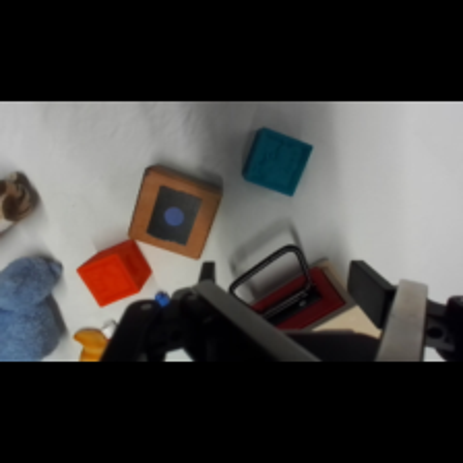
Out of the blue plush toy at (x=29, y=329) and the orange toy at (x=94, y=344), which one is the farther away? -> The orange toy.
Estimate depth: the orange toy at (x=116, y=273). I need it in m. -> Roughly 0.290 m.
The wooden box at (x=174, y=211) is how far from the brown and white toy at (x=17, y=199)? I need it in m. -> Roughly 0.179 m.
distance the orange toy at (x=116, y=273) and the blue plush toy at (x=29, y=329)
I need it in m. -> Roughly 0.143 m.
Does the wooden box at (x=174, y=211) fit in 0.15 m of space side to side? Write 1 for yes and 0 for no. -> 1
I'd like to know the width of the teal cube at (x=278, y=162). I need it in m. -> Roughly 0.058 m.
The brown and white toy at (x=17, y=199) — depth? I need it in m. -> Roughly 0.283 m.
